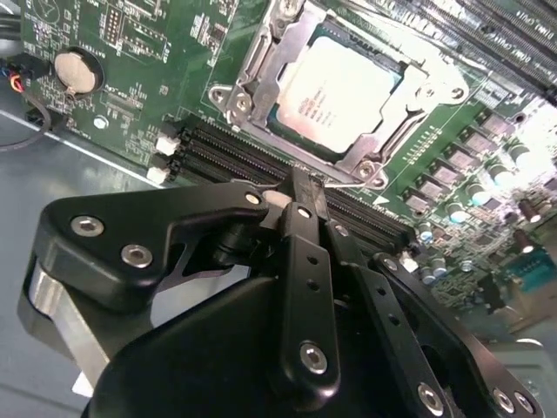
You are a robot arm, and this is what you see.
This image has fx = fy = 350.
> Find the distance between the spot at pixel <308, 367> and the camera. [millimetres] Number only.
61
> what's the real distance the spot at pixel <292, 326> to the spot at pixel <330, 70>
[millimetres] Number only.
116
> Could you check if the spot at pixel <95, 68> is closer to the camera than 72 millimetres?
No
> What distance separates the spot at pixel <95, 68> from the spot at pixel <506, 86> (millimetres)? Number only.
190
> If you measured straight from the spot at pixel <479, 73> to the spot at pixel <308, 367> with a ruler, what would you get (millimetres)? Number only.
146
